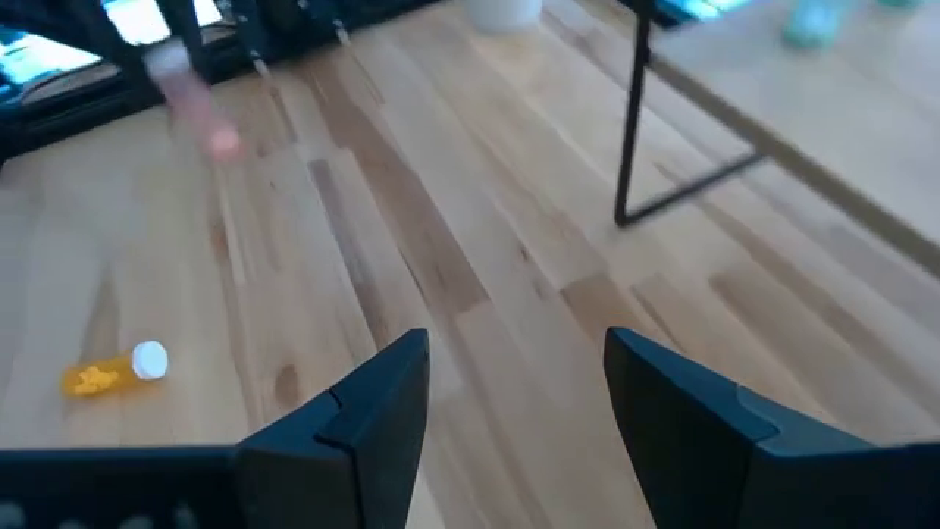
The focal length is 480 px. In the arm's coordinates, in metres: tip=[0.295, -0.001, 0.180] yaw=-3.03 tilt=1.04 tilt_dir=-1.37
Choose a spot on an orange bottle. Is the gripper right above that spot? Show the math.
Orange bottle: pixel (138, 366)
Going straight down, the gripper lands at: (555, 516)
Offset right in the picture ≈ -0.274 m
Offset up in the picture ≈ 0.094 m
Picture right, in the arm's axes = (cos(yaw), sin(yaw)) = (cos(-3.03), sin(-3.03)) = (-0.994, -0.111)
Picture up, in the arm's axes = (-sin(yaw), cos(yaw)) = (0.111, -0.994)
Move = offset right × picture right + offset up × picture up = -0.274 × (-0.994, -0.111) + 0.094 × (0.111, -0.994) = (0.283, -0.063) m
New position = tip + move = (0.295, -0.001) + (0.283, -0.063) = (0.578, -0.064) m
Length of the move = √(0.283² + (-0.063)²) = 0.290 m
Lined up (within 0.02 m)? 0.290 ≥ 0.02, so no
